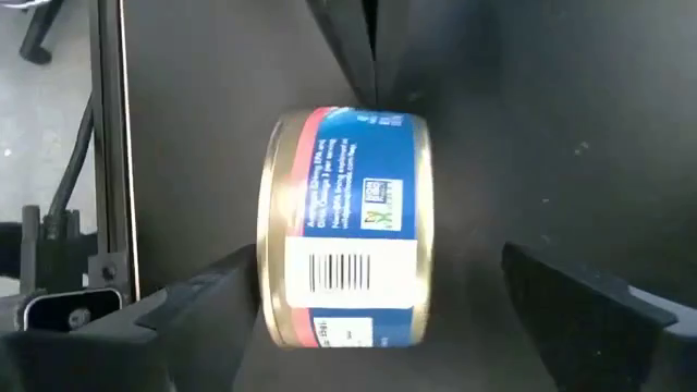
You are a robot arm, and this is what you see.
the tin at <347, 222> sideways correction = left 1.2 centimeters
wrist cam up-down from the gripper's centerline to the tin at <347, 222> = up 1.9 centimeters
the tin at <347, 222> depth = 8.7 centimeters
